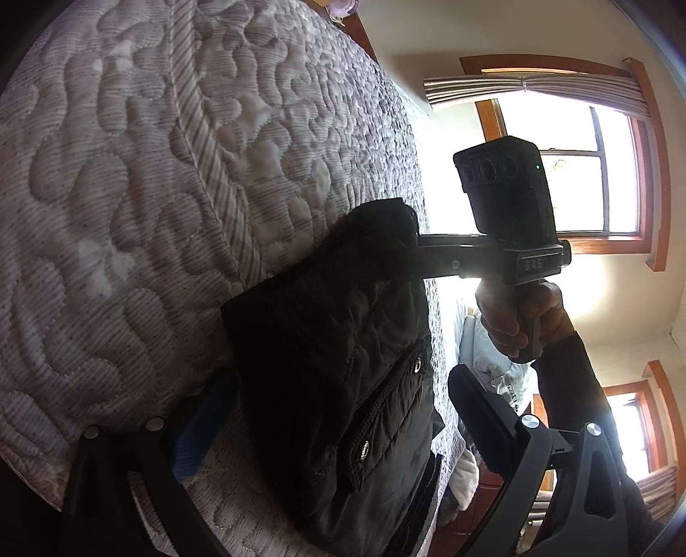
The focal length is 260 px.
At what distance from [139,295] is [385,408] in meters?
0.139

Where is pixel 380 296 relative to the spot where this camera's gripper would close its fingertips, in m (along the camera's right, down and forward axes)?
(0.020, -0.032, 0.010)

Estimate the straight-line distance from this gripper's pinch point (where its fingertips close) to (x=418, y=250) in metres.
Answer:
0.084

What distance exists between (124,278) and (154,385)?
0.126ft

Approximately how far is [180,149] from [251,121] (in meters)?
0.046

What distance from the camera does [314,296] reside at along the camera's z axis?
0.321 feet

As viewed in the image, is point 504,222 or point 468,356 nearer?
point 504,222

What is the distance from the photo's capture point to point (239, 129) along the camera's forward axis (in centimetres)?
10.5

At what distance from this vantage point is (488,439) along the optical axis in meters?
0.070

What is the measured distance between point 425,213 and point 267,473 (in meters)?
0.674

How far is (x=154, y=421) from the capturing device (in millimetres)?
63

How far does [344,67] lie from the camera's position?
224mm

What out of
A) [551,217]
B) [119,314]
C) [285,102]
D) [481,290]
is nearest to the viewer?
[119,314]

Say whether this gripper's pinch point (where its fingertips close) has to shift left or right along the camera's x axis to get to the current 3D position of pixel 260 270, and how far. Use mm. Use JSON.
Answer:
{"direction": "left", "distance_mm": 39}

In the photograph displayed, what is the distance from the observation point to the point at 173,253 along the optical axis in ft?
0.273

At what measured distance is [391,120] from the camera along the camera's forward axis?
391 millimetres

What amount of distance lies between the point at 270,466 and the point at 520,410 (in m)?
1.532

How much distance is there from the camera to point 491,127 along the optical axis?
1457mm

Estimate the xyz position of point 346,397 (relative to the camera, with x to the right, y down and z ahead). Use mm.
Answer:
(1, 39, 90)

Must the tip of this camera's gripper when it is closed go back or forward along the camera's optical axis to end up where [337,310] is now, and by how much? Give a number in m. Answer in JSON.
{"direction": "back", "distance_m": 0.028}

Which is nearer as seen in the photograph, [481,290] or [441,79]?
[481,290]

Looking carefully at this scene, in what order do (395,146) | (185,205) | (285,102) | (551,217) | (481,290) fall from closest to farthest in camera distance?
(185,205), (285,102), (551,217), (481,290), (395,146)

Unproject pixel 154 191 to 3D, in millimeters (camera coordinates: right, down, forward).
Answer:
(-70, -37, 74)

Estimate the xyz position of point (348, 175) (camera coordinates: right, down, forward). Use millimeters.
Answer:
(5, -88, 189)

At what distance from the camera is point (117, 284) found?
62mm

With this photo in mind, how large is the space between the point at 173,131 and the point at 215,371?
0.103m
